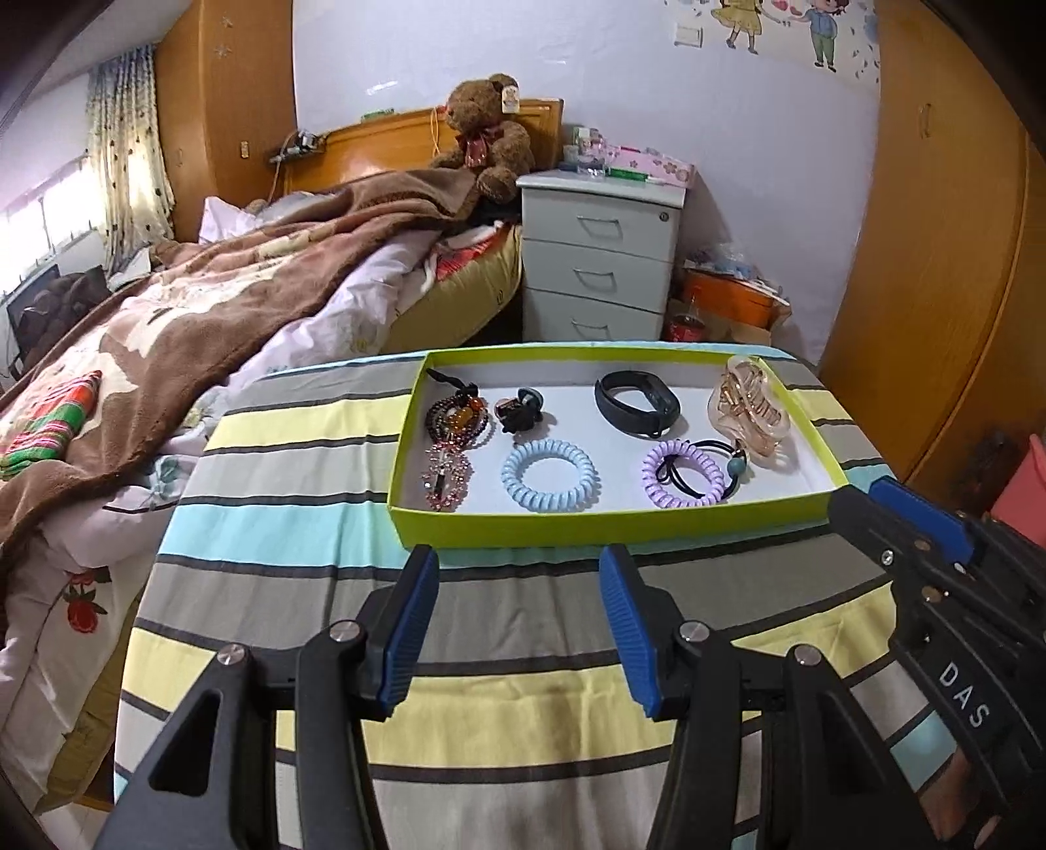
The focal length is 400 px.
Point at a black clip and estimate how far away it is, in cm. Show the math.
Position in the image: (520, 411)
Edges: (499, 422), (542, 400)
Apparent size = sqrt((542 - 499)^2 + (422 - 400)^2) = 48 px
Real size: about 3.2 cm
Distance from the camera = focal length * real size / apparent size = 400 * 3.2 / 48 = 26.7 cm
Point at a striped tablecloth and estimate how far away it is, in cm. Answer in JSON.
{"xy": [295, 524], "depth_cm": 21.0}
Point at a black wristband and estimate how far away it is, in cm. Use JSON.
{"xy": [636, 411], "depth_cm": 25.4}
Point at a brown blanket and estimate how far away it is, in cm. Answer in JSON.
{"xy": [197, 313], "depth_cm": 55.4}
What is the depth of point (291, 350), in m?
0.459
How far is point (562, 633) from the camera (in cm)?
17.0
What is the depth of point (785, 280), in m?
1.035
